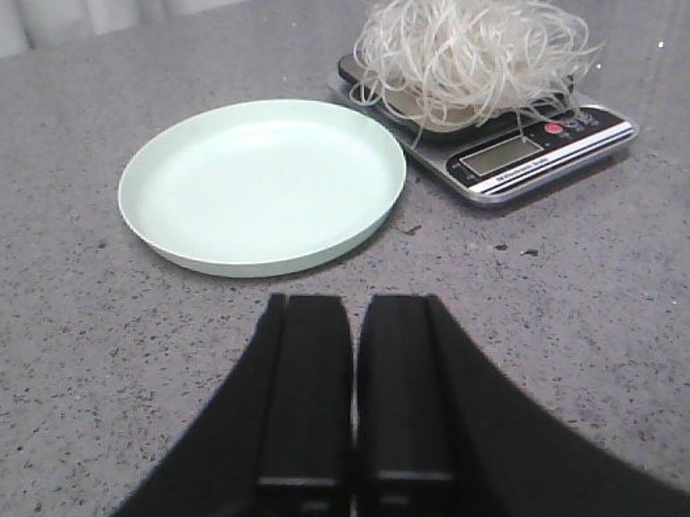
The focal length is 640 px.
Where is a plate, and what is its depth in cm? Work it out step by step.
Position in the image: (266, 187)
Endpoints: (120, 204), (405, 172)
Span in pixels = √((405 - 120)² + (204 - 172)²) = 287 px
Real span ≈ 17.8 cm
Depth = focal length · real span / span in pixels = 640 · 17.8 / 287 = 39.7 cm
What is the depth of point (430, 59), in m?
0.420
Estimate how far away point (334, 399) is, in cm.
8.5
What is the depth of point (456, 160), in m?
0.414
